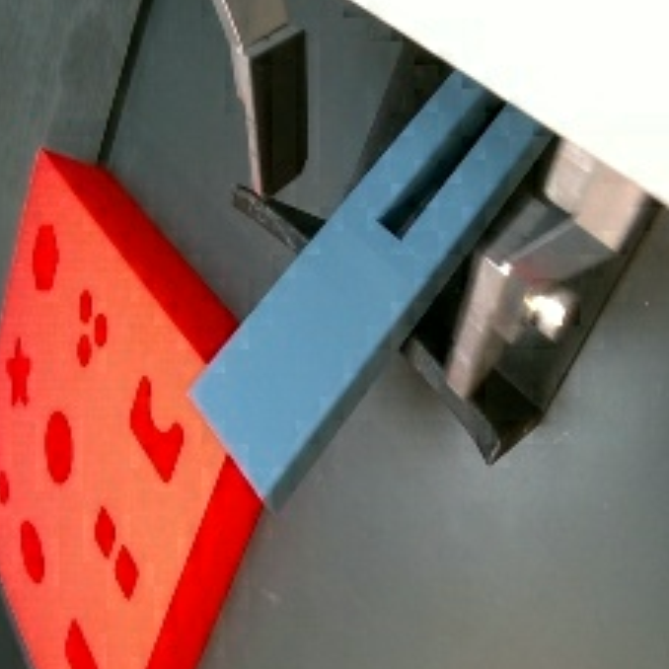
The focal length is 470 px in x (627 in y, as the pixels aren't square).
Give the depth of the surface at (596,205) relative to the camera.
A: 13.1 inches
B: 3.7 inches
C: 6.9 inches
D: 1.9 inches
B

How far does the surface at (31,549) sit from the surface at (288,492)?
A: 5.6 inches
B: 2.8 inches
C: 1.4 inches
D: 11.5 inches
D

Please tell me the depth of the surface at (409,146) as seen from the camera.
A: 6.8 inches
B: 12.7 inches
A

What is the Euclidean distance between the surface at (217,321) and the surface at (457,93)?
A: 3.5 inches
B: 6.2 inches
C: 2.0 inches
B

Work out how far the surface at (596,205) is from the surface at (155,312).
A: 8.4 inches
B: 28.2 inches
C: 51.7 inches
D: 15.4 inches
A

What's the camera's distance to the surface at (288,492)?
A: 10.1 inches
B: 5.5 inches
B

